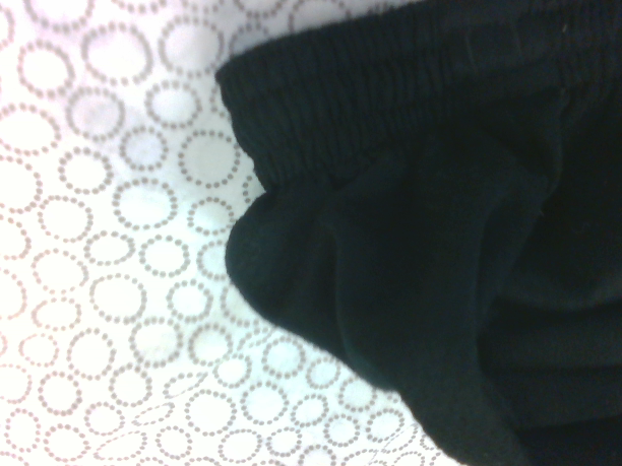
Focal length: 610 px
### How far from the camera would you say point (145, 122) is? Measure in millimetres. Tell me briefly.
Point (145, 122) has a depth from the camera of 158 mm.

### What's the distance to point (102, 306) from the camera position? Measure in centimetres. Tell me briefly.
The distance from the camera to point (102, 306) is 17.5 cm.

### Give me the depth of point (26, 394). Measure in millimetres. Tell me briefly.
Point (26, 394) sits 183 mm from the camera.

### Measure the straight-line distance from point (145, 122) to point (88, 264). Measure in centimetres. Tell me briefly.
Straight-line distance, point (145, 122) to point (88, 264): 4.3 cm.

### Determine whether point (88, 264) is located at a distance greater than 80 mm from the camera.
Yes

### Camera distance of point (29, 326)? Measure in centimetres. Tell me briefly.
The distance between the lens and point (29, 326) is 17.4 cm.

